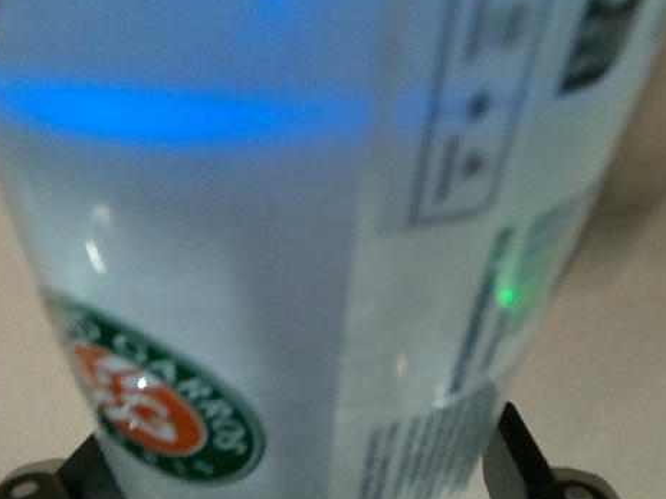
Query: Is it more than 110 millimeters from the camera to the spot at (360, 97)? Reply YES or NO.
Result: NO.
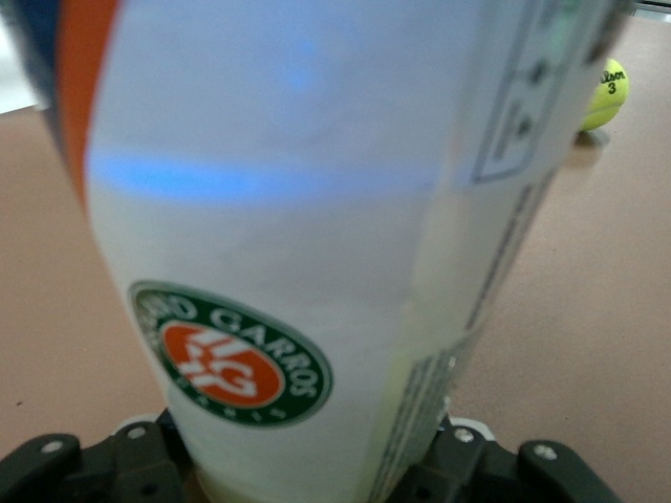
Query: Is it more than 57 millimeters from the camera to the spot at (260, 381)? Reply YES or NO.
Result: YES.
